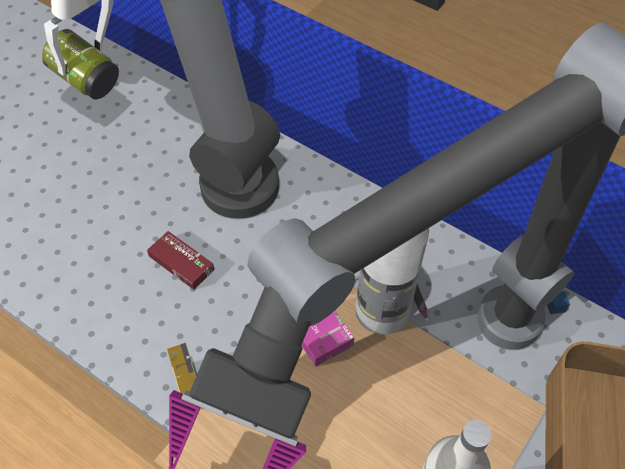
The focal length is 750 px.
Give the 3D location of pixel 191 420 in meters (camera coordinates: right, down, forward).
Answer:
(-0.125, 0.192, 0.776)

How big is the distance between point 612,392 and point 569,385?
6.3cm

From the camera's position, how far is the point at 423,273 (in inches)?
49.88

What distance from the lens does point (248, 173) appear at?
123.1 centimetres

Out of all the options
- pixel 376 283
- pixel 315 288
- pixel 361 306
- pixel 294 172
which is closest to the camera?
pixel 315 288

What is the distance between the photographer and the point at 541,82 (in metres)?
2.72

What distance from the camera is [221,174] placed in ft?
4.09

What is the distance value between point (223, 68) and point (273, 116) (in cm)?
53.4

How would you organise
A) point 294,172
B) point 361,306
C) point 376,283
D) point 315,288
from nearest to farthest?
point 315,288
point 376,283
point 361,306
point 294,172

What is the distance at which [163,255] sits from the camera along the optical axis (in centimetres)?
125.5

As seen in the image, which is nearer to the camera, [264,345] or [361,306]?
[264,345]

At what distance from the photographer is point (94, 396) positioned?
6.670 ft

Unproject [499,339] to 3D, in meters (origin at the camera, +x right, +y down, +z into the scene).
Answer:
(0.292, 0.164, 1.172)

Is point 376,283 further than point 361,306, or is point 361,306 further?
point 361,306

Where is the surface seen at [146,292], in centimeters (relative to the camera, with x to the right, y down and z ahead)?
(-27.4, 9.6, 124.1)

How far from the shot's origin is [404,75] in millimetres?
1306

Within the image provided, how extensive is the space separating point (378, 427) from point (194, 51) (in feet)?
2.00

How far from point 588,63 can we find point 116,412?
1.64 metres

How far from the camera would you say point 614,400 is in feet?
3.74

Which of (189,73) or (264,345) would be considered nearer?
(264,345)

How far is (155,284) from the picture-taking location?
1.25 meters

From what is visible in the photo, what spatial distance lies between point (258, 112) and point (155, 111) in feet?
1.03

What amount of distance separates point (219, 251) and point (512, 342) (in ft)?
1.66
